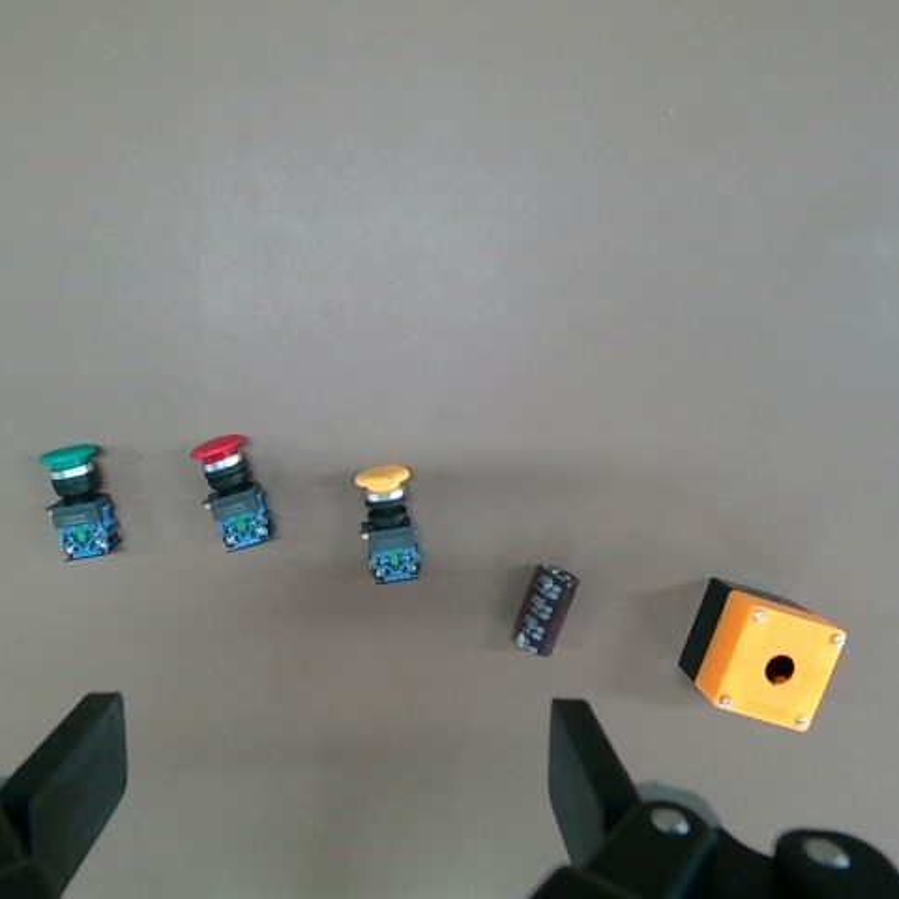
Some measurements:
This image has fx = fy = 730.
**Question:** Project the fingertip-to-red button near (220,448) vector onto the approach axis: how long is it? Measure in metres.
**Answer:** 0.342m

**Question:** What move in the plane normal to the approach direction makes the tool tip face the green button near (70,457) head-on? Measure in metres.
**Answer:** left 0.209m, up 0.017m

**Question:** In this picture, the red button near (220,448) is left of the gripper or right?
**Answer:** left

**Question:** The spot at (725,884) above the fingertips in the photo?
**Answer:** no

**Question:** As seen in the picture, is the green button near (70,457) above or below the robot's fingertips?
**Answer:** above

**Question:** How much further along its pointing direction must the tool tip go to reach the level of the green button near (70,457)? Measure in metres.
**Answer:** 0.342m

